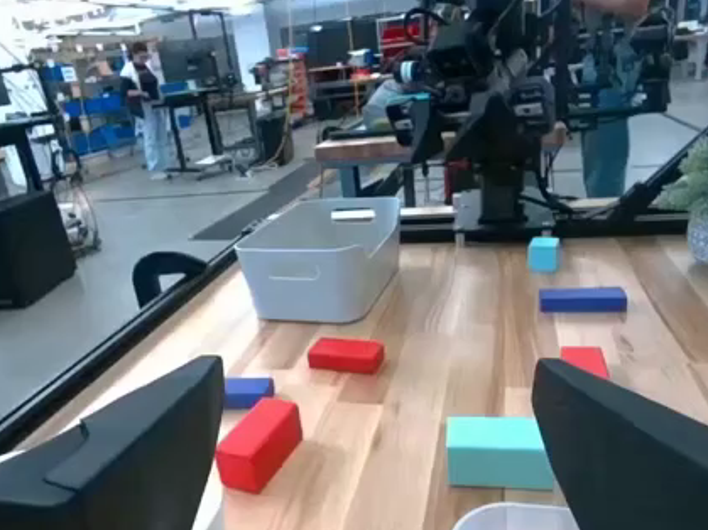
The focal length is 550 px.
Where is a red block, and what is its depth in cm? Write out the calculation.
Location: (255, 448)
Edges: (239, 425), (281, 464)
Span in the image = sqrt((281 - 239)**2 + (464 - 425)**2) = 57 px
Physical span ~ 3.8 cm
Distance from the camera = focal length * physical span / span in the image = 550 * 3.8 / 57 = 36.7 cm
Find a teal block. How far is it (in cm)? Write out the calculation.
Location: (495, 453)
Edges: (500, 417), (500, 486)
Span in the image = 486 - 417 = 69 px
Physical span ~ 4.0 cm
Distance from the camera = focal length * physical span / span in the image = 550 * 4.0 / 69 = 31.9 cm
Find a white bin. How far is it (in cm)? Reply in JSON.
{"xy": [320, 259], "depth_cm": 52.5}
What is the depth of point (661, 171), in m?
0.646
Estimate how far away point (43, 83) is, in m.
4.104
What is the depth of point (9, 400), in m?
2.227
